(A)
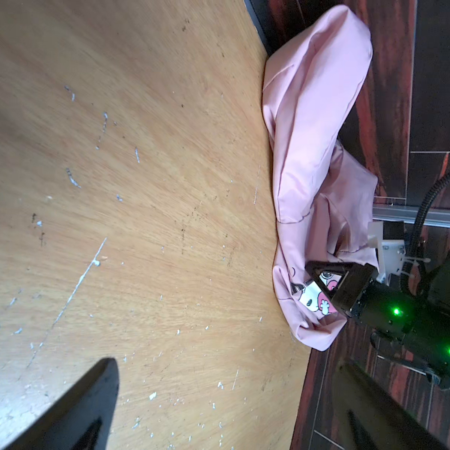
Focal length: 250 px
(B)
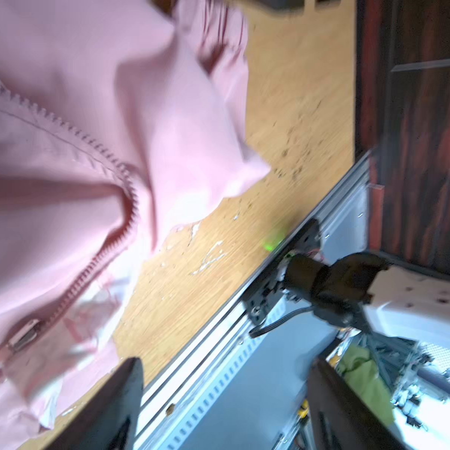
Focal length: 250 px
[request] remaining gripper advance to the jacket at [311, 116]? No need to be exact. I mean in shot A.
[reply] Roughly 10 inches.
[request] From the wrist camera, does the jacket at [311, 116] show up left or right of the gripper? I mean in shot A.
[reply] Should be right.
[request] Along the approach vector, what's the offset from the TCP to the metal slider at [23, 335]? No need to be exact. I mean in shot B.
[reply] Around 2 inches forward.
